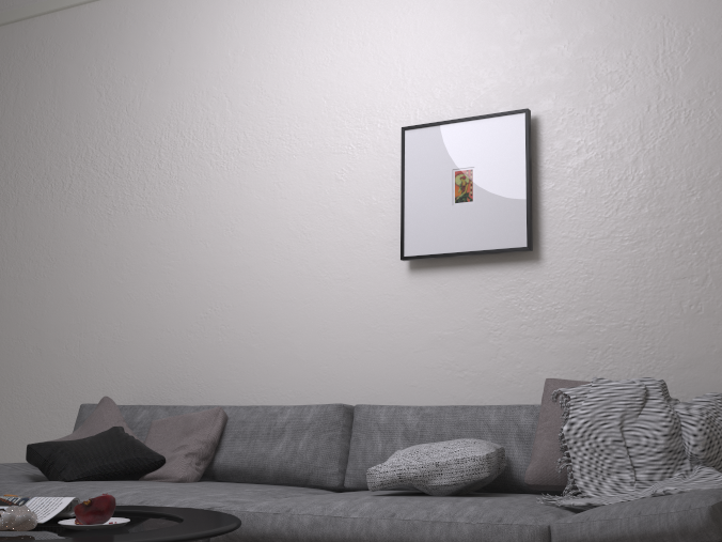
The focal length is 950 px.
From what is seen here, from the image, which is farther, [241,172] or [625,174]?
[241,172]

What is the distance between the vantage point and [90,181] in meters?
5.04

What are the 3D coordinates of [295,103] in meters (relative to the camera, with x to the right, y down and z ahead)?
(-0.30, -0.78, 4.43)

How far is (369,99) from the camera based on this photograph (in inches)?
166

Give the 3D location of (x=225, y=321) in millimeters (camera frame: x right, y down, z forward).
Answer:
(-627, 234, 4462)

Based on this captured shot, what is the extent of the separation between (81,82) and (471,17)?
2278 mm

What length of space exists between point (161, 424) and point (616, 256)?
2.00 metres

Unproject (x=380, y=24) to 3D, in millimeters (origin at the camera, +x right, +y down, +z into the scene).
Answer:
(89, -1107, 4248)

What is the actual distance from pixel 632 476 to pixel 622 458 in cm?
7

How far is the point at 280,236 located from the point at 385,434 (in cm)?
121

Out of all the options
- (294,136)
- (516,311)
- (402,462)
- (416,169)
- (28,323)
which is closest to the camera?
(402,462)

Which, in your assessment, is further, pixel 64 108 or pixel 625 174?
pixel 64 108

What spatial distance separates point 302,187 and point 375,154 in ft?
1.30

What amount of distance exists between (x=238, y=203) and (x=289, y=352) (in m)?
0.77

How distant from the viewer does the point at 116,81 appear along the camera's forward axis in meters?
5.04

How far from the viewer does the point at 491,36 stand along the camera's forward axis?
156 inches

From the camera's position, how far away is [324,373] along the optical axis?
4149 millimetres

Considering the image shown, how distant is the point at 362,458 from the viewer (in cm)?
357

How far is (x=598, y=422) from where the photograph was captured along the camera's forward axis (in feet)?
9.80

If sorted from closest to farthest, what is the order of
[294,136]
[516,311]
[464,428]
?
[464,428] < [516,311] < [294,136]

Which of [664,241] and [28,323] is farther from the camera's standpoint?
[28,323]

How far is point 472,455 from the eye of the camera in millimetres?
2912

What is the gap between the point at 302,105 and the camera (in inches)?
173
